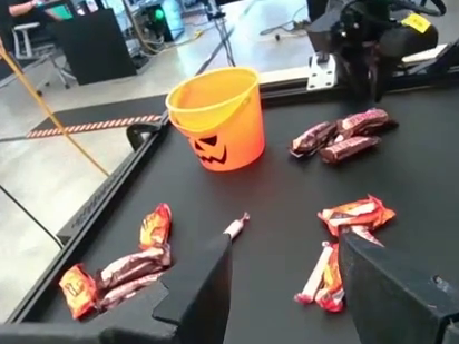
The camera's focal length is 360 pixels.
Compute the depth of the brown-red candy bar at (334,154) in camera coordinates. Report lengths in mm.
500 millimeters
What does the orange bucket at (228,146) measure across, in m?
0.132 meters
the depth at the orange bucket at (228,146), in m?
0.535 meters
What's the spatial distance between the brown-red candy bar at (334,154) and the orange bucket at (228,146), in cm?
15.3 centimeters
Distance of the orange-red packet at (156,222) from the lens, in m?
0.477 meters
